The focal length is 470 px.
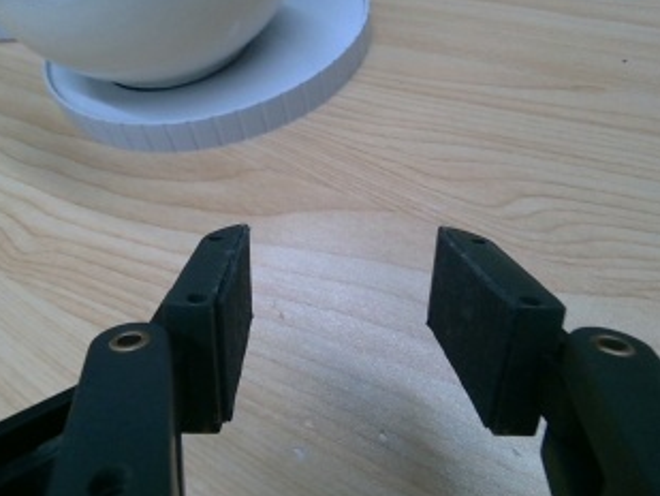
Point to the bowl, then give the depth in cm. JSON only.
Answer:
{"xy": [139, 28], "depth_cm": 15.4}

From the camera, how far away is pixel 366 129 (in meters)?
0.20

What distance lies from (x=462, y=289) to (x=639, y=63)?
183 mm

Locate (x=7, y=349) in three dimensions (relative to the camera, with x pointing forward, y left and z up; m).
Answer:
(0.148, 0.107, -0.034)

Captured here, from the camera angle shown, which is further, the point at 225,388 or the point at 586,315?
the point at 586,315

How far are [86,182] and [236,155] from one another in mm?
65

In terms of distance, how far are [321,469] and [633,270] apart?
11.2 cm

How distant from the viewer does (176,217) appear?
0.18 meters

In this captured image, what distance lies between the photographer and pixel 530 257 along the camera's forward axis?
154 millimetres

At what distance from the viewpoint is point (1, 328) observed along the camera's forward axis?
15.3cm

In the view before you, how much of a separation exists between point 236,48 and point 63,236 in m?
0.10

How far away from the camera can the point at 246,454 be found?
4.91 inches

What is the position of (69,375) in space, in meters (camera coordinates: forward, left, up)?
(0.141, 0.082, -0.040)

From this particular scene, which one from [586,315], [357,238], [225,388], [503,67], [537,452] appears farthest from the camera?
[503,67]

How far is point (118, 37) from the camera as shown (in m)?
0.15

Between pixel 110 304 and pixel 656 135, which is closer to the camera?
pixel 110 304

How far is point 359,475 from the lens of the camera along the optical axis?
0.12m

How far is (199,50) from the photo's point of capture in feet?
0.57
